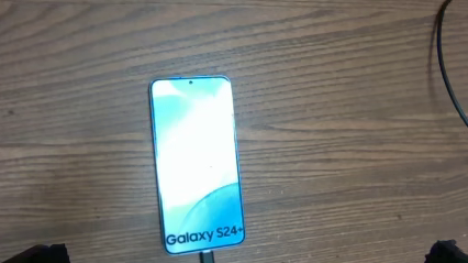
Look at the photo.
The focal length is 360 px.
Q: To pick up the phone, how wide is it across?
A: 7.4 cm wide.
Q: Check the length of the phone.
A: It measures roughly 15.8 cm.
Q: What's the depth to the phone?
A: Somewhere near 32.5 cm.
